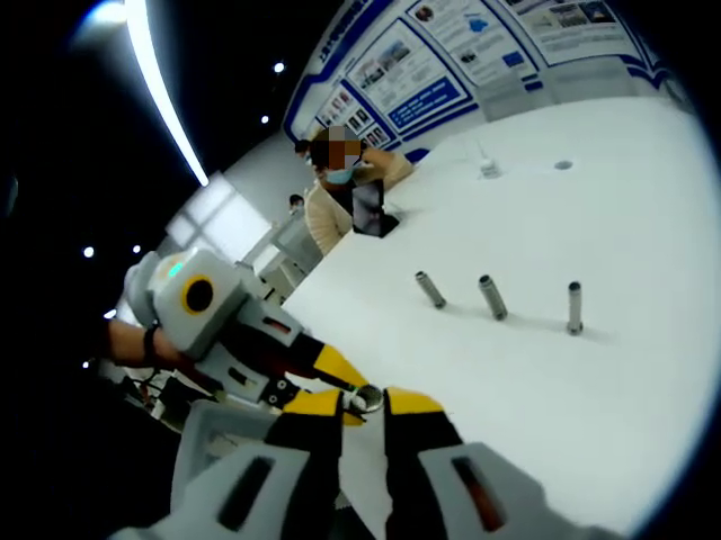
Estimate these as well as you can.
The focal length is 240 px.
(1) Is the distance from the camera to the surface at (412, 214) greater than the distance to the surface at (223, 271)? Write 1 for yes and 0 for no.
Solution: 1
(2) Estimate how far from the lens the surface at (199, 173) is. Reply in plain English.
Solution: It's about 2811mm away.
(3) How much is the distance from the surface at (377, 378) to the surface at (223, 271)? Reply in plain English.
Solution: Roughly 217mm in a straight line.
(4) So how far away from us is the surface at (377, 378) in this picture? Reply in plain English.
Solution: About 276mm.
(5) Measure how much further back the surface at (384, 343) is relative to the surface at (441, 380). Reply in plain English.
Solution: It's 99mm farther away.
